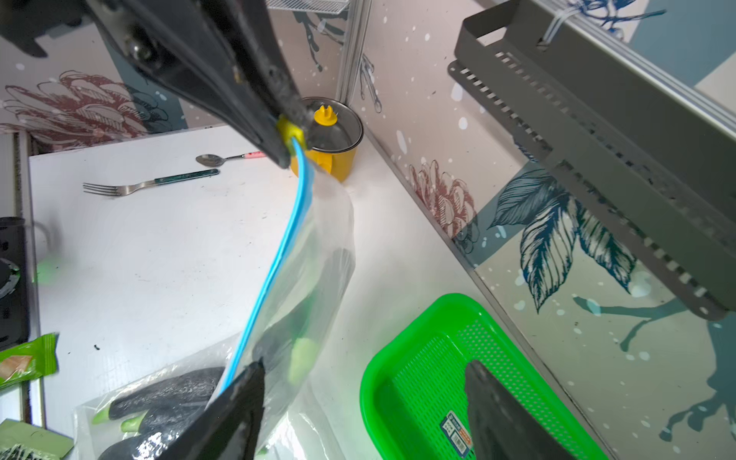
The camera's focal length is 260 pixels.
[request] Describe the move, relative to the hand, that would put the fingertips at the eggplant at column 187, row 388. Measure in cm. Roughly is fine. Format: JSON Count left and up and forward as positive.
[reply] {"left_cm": 24, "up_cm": -25, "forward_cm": 16}
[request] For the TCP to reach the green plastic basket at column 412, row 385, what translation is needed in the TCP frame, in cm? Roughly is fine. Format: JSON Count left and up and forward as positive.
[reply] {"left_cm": -8, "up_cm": -34, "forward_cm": 23}
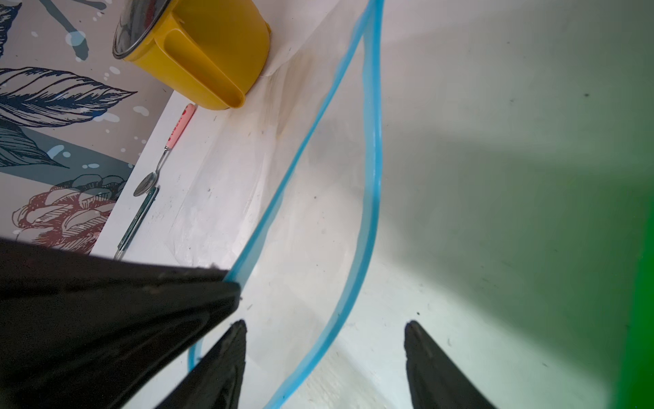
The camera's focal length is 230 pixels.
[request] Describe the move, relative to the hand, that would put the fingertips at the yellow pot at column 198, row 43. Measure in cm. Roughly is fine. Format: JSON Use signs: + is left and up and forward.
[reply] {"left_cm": 14, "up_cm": 12, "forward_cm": 23}
